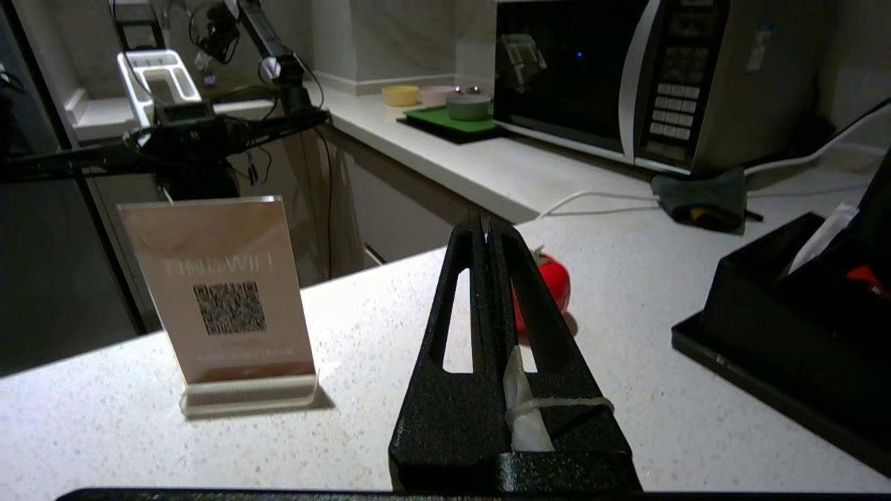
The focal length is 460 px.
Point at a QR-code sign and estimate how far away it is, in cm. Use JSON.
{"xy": [230, 305], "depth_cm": 31.5}
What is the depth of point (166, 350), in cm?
39.0
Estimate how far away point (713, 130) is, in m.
0.639
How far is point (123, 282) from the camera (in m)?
1.393
